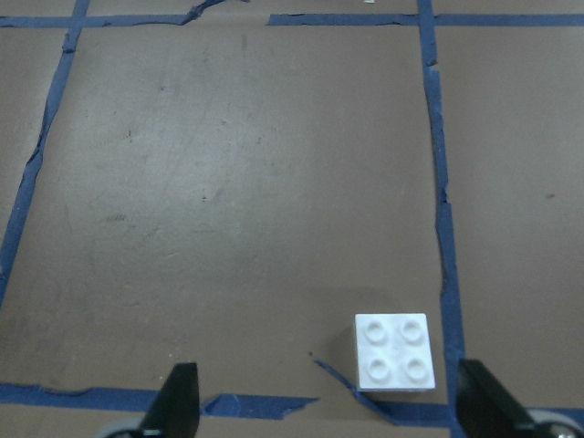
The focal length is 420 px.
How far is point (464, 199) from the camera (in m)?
0.233
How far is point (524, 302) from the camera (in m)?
0.212
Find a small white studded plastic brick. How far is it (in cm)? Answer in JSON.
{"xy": [394, 355], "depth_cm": 18.3}
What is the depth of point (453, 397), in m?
0.198
